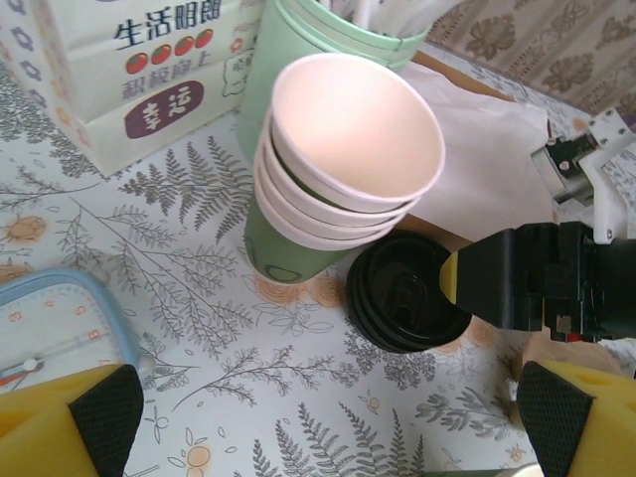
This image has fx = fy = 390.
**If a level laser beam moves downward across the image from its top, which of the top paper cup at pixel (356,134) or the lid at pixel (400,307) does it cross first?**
The top paper cup

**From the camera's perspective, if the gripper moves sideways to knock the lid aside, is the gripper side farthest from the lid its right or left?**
Left

